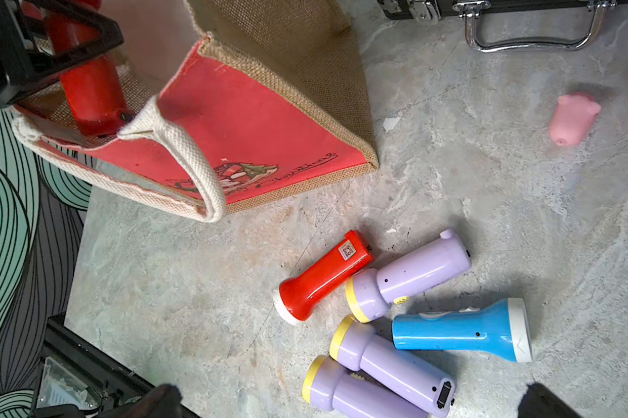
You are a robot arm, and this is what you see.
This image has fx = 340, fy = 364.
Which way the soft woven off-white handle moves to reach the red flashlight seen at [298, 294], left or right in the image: right.
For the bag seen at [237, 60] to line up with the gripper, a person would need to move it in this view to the right.
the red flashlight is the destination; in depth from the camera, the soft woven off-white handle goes farther
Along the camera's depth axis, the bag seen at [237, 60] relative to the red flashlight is closer.
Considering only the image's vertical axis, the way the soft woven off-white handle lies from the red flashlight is up.
